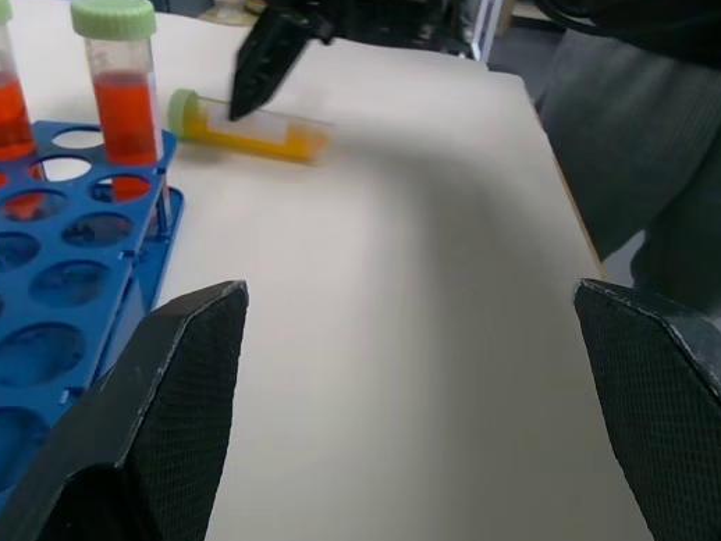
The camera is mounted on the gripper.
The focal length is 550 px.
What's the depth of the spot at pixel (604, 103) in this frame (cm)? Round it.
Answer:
61 centimeters.
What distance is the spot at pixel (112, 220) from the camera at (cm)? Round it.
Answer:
24 centimeters.
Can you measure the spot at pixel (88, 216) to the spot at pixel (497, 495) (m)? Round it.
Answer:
0.20 meters.
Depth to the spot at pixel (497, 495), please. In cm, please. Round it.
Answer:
20 centimeters.
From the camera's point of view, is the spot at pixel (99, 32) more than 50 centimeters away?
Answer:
No.
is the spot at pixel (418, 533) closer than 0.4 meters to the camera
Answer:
Yes.
